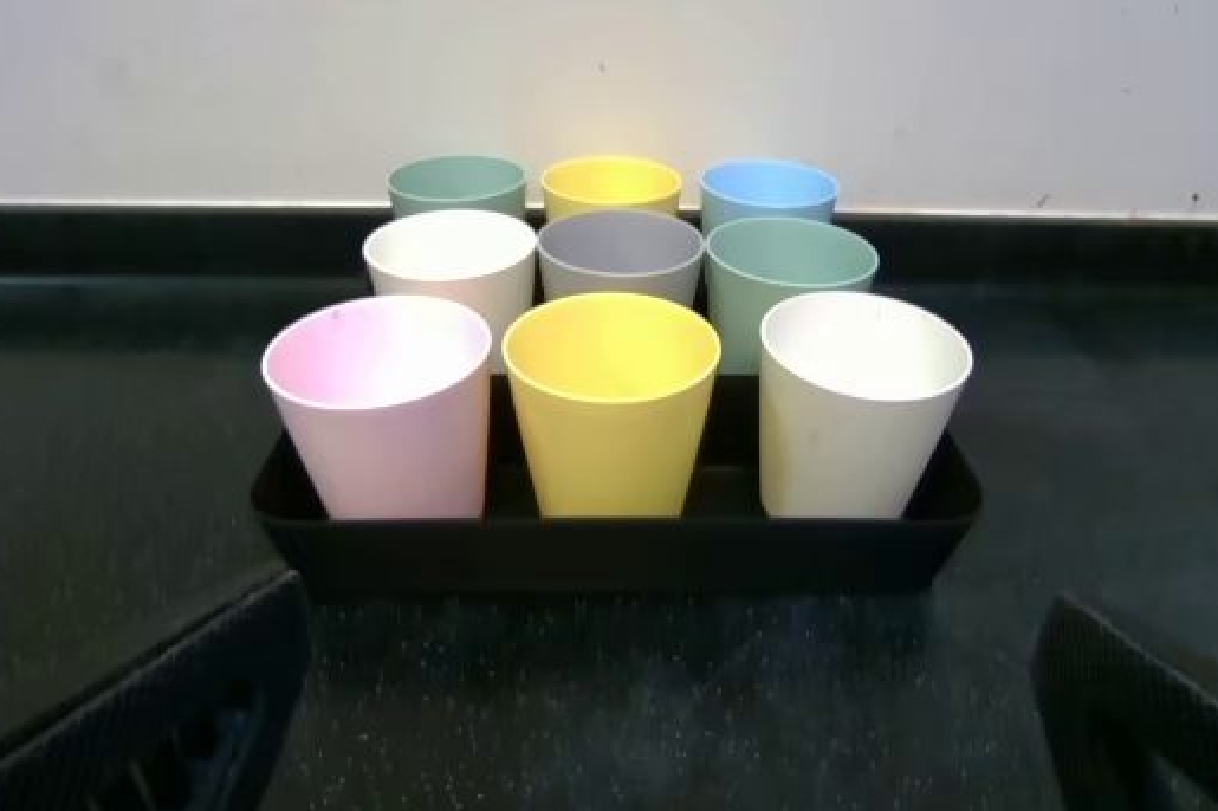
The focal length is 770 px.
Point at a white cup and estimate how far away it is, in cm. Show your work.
Location: (866, 367)
Edge pixels: (862, 516), (867, 293)
Apparent size = √((867 − 862)² + (516 − 293)²) = 223 px
Physical size ≈ 8.3 cm
Depth = focal length × physical size / apparent size = 770 × 8.3 / 223 = 28.7 cm
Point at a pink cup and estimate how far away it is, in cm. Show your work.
Location: (377, 365)
Edge pixels: (377, 299), (377, 516)
Apparent size = 516 − 299 = 217 px
Physical size ≈ 7.8 cm
Depth = focal length × physical size / apparent size = 770 × 7.8 / 217 = 27.7 cm
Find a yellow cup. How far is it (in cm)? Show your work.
Location: (613, 353)
Edge pixels: (612, 294), (612, 514)
Apparent size = 514 − 294 = 220 px
Physical size ≈ 8.2 cm
Depth = focal length × physical size / apparent size = 770 × 8.2 / 220 = 28.7 cm
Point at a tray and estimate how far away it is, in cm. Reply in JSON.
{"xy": [734, 552], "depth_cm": 26.5}
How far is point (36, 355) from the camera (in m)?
0.411
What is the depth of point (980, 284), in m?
0.497
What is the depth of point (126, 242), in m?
0.470
